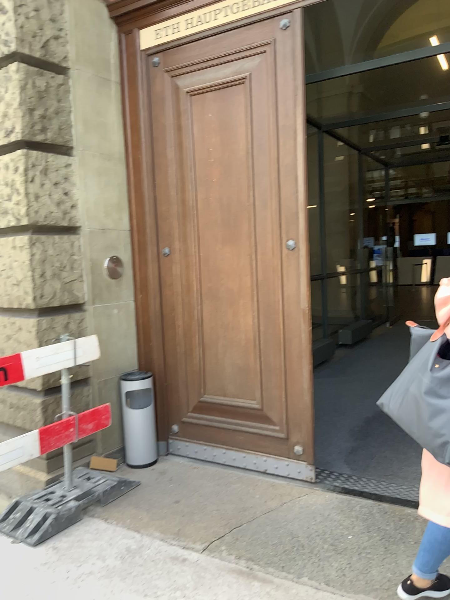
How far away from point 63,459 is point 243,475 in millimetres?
1130

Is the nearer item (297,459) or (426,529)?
(426,529)

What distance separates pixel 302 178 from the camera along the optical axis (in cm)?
295

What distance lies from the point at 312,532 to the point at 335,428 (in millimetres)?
1662

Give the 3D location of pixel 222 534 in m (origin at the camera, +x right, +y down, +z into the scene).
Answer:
(-0.02, 1.21, 2.56)

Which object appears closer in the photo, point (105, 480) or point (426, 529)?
point (426, 529)

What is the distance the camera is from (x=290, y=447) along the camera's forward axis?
3.14 m

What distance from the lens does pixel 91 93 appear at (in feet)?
11.0

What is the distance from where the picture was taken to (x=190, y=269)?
342cm

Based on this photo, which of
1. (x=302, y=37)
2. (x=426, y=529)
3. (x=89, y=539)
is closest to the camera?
(x=426, y=529)

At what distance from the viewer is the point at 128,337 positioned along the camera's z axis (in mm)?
3564

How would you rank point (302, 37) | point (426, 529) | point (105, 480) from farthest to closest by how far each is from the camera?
1. point (105, 480)
2. point (302, 37)
3. point (426, 529)

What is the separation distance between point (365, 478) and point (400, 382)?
6.48 feet

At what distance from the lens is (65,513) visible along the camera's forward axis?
279 centimetres

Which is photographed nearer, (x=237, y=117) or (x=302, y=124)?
(x=302, y=124)

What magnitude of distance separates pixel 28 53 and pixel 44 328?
5.43 ft

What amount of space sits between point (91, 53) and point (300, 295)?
83.6 inches

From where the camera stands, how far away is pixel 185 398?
353cm

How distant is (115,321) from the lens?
11.5 feet

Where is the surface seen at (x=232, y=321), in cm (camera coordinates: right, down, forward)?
(4, 15, 328)

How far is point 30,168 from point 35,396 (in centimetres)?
141

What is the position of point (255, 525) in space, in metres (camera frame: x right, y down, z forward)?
(0.16, 1.19, 2.63)

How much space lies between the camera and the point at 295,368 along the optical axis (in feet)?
10.0
